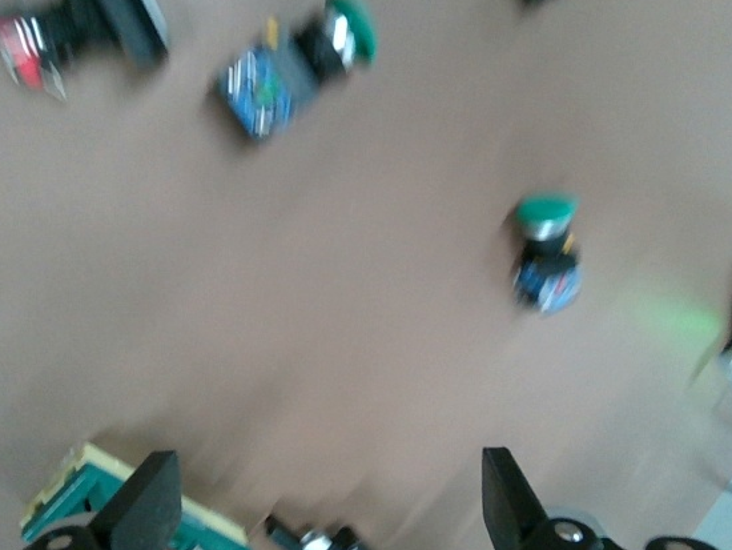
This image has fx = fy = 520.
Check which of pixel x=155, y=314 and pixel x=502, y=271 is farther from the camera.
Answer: pixel x=502, y=271
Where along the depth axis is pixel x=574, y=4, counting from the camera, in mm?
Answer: 334 mm
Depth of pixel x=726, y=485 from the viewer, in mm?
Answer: 635 mm
